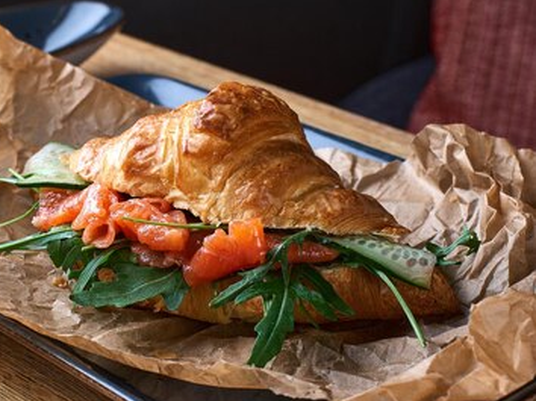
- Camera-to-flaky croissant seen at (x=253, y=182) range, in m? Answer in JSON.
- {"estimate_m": 0.733}
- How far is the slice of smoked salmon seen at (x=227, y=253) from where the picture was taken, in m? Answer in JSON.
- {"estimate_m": 0.710}
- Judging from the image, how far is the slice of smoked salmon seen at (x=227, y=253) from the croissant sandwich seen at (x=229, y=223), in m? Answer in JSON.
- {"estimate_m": 0.017}
